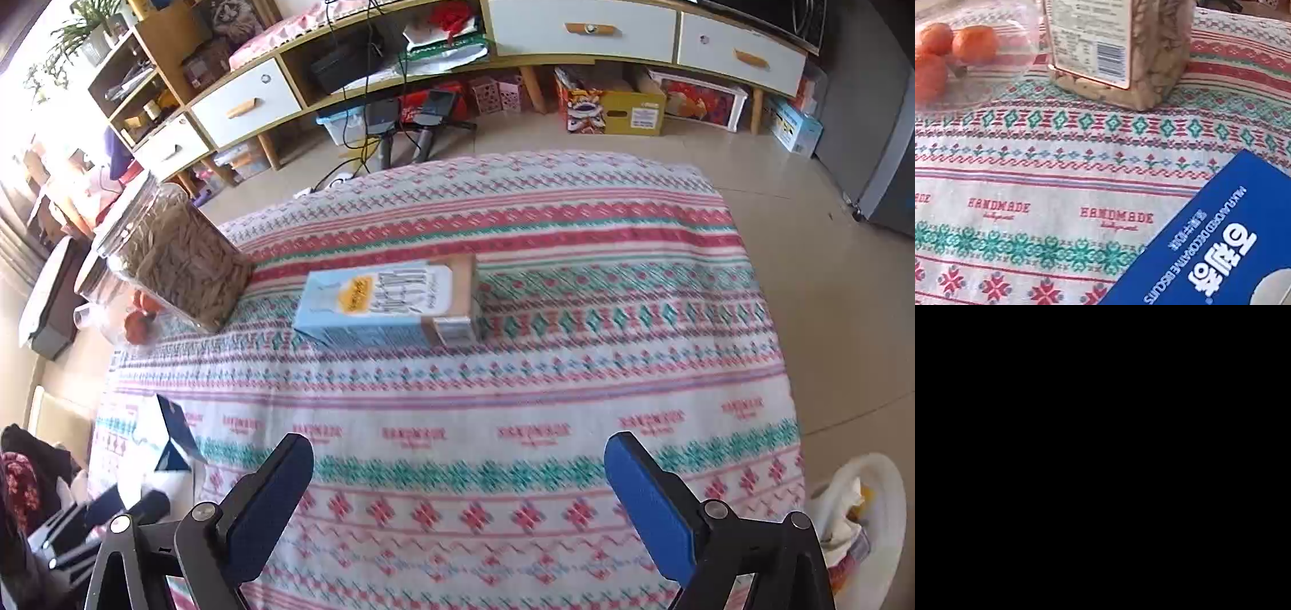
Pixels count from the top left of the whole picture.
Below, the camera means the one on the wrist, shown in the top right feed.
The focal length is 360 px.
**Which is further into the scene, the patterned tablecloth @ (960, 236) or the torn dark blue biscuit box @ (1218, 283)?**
The patterned tablecloth.

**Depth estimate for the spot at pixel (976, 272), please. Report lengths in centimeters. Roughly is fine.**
About 18cm.

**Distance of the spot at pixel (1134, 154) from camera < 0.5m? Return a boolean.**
True

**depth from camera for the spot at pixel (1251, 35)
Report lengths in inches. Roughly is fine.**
About 12in.

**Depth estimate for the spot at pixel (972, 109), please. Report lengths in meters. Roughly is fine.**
About 0.26m.

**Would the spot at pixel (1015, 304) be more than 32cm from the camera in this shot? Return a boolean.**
False

